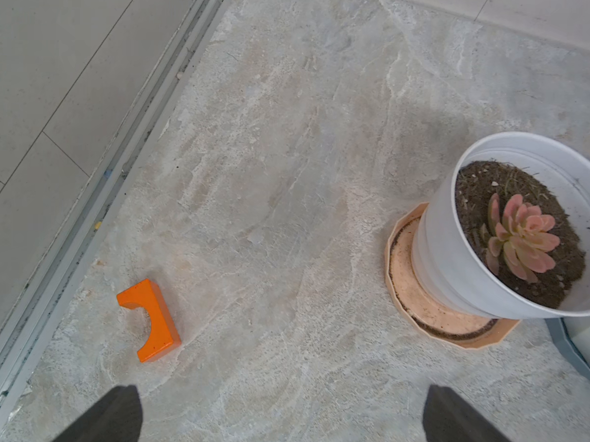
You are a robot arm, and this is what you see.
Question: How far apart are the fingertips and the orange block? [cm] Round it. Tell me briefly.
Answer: My estimate: 21 cm.

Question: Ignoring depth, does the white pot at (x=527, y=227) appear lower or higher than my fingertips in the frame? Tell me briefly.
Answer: The white pot at (x=527, y=227) is higher in the frame.

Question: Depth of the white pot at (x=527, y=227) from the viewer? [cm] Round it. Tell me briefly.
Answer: Roughly 24 cm from the viewpoint.

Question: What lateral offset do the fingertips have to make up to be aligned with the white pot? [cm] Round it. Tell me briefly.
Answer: Something like 18 cm to the right.

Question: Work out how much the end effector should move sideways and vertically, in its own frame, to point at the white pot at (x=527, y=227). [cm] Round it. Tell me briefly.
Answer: Shift 18 cm to the right and 3 cm down.

